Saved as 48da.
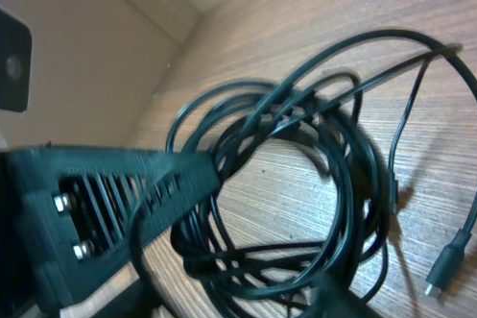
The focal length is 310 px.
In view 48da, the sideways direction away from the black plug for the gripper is left.
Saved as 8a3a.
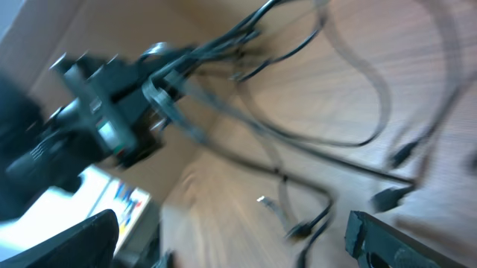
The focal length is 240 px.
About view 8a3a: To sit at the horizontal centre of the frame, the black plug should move left.
